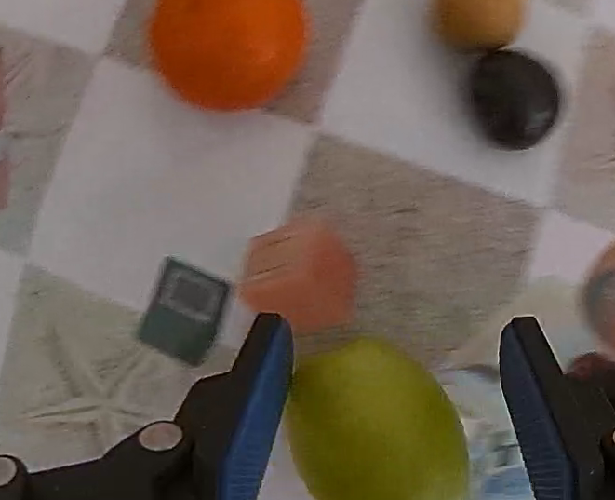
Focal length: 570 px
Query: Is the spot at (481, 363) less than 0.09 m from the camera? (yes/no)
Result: No
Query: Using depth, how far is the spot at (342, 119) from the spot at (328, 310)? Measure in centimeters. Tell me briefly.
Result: The spot at (342, 119) and the spot at (328, 310) sit about 5.1 cm from each other.
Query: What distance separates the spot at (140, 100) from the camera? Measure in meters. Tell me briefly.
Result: The spot at (140, 100) lies at roughly 0.151 m from the camera.
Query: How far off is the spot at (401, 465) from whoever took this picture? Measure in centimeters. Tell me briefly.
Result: The distance from the camera to the spot at (401, 465) is 10.5 cm.
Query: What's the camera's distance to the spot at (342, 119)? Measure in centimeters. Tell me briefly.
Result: In camera coordinates, the spot at (342, 119) has a depth of 15.0 cm.
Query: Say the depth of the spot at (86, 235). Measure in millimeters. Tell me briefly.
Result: The depth of the spot at (86, 235) is 150 mm.
